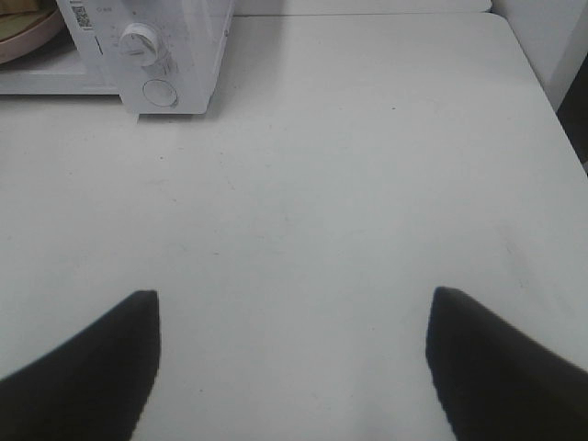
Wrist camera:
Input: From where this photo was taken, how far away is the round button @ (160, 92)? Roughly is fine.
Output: 50 cm
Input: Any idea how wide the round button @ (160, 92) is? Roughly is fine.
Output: 4 cm
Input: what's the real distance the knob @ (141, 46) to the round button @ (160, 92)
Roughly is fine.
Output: 7 cm
